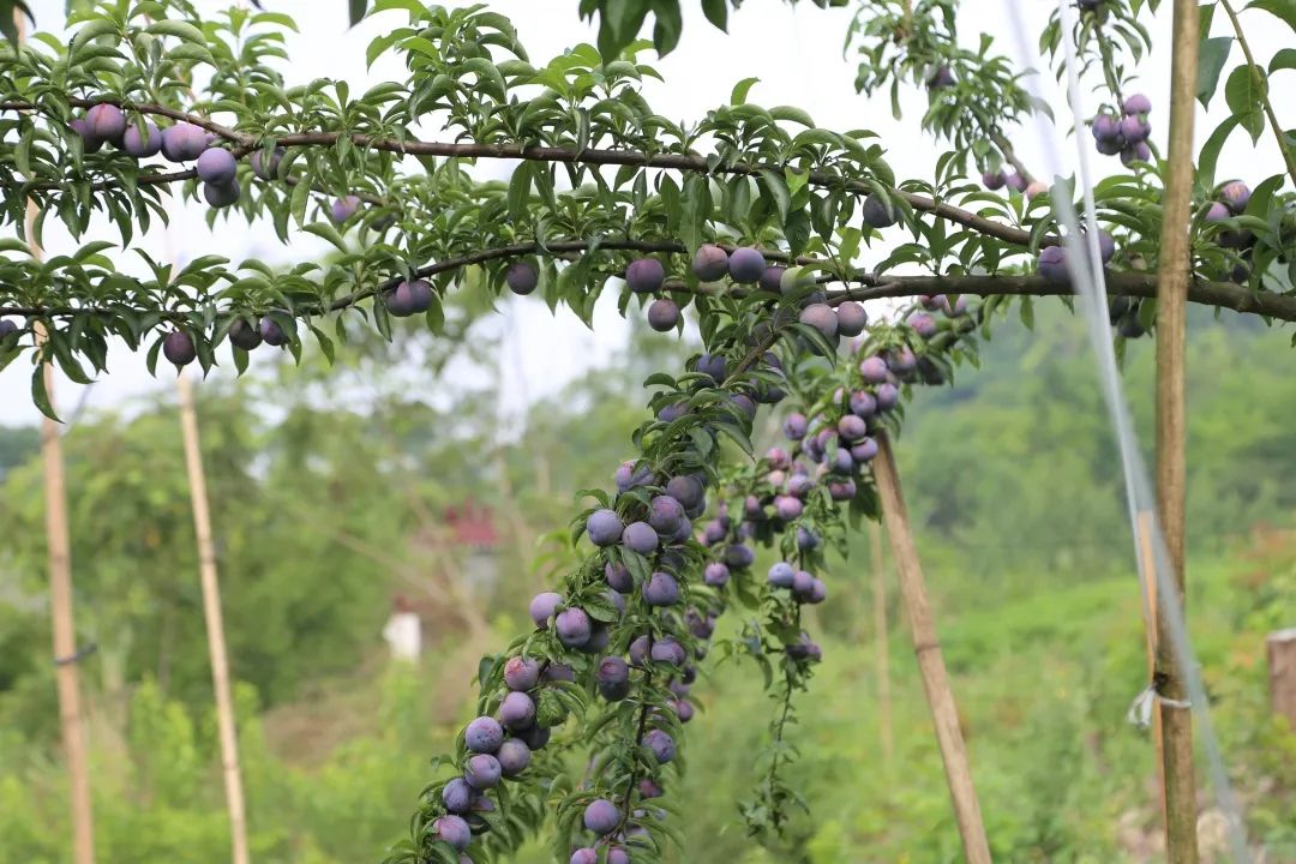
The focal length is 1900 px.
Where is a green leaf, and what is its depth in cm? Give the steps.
Pixel: (1246, 97)
Edges: (1241, 66), (1253, 139)
Apparent size = sqrt((1253 - 1241)^2 + (139 - 66)^2) = 74 px
Physical size: about 7.8 cm
Distance from the camera = focal length * physical size / apparent size = 1900 * 7.8 / 74 = 200.3 cm
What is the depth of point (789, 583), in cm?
264.4
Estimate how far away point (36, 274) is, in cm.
198.9
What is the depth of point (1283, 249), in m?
2.02
